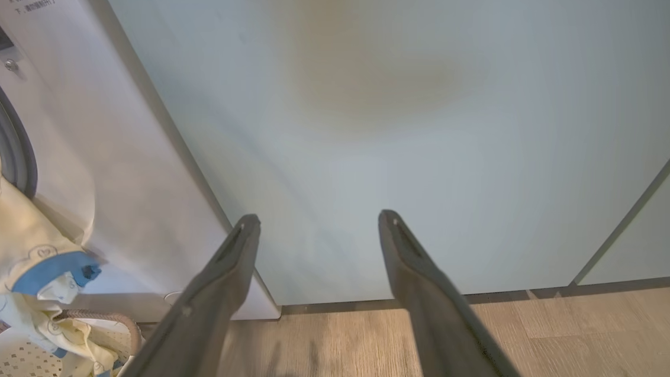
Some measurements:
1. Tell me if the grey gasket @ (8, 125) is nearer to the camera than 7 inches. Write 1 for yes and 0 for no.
0
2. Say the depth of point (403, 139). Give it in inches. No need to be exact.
9 inches
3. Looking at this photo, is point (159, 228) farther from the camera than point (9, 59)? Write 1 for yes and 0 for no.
1
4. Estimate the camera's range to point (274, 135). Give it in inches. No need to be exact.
9 inches
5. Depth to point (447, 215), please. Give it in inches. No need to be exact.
12 inches
